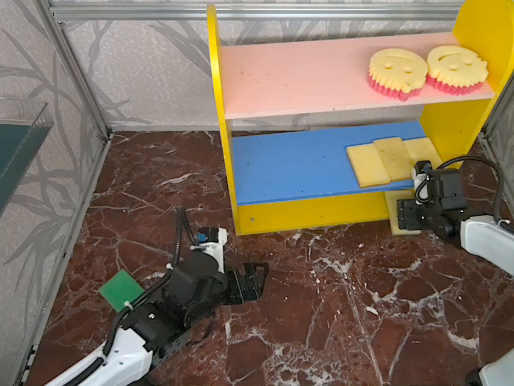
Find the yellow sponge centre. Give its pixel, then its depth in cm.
(396, 159), 95.0 cm
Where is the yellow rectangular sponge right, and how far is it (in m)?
(422, 150), 0.971 m
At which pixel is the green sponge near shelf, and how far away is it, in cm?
(389, 197), 103.0 cm
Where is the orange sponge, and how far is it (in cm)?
(366, 161), 95.2 cm
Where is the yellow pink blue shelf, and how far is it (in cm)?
(290, 118), 126.7 cm
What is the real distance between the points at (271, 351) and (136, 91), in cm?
79.2
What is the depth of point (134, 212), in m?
1.051
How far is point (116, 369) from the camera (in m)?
0.524
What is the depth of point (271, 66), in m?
0.779
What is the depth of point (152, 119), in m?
1.259
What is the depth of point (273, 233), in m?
1.008
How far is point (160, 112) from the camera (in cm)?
123.3
